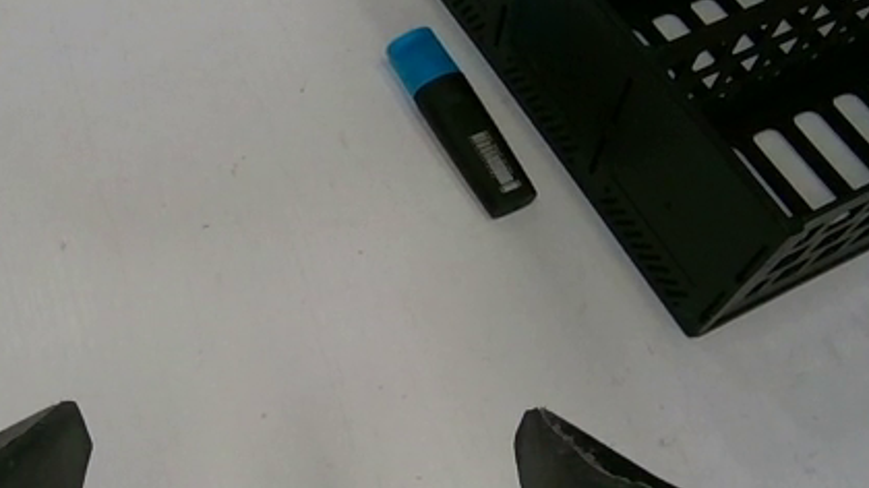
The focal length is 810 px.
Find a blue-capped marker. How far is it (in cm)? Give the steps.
Location: (441, 89)
Endpoints: (436, 137), (483, 107)
Apparent span = √((483 - 436)² + (137 - 107)²) = 56 px
Physical span ≈ 2.6 cm
Depth = focal length × physical span / apparent span = 810 × 2.6 / 56 = 37.6 cm
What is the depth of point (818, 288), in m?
0.353
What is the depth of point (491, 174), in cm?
36.5
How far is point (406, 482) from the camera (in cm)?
32.3
